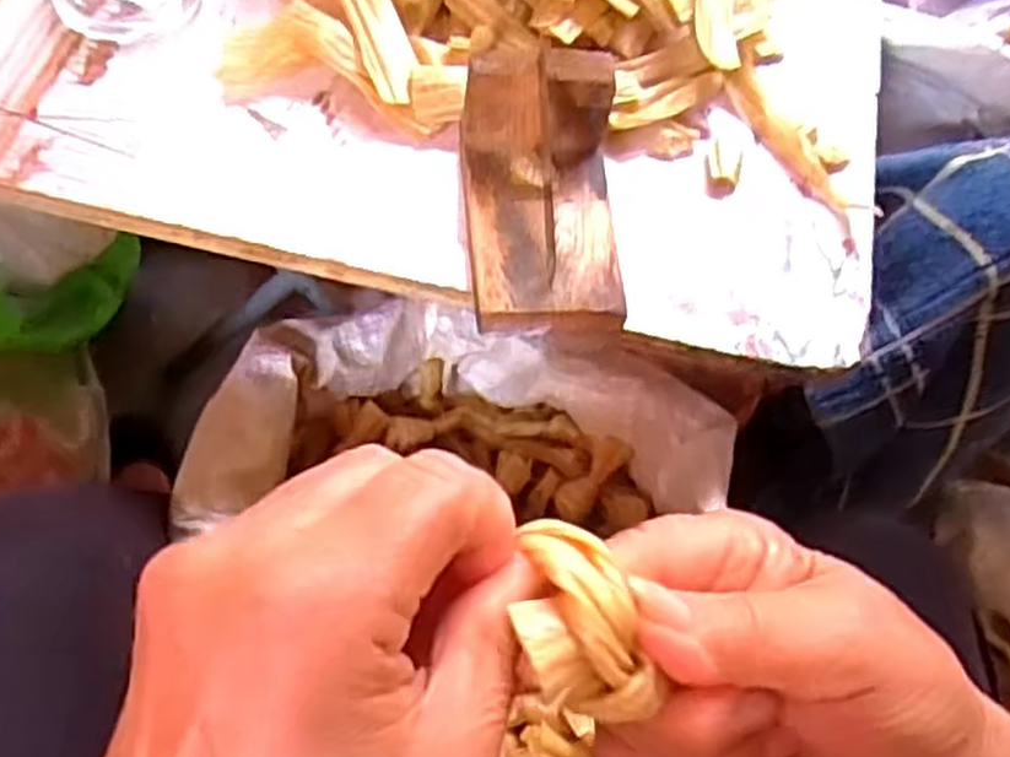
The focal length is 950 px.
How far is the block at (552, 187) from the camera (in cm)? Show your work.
Endpoints: (533, 47), (546, 325)
True size ~ 11.5 cm
Size in the image = sqrt((546 - 533)**2 + (325 - 47)**2) = 278 px
Depth = focal length * true size / size in the image = 950 * 11.5 / 278 = 39.3 cm
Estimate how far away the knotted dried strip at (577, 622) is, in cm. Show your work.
Endpoints: (534, 521), (609, 724)
True size ~ 4.7 cm
Size in the image = sqrt((609 - 534)**2 + (724 - 521)**2) = 216 px
Depth = focal length * true size / size in the image = 950 * 4.7 / 216 = 20.7 cm
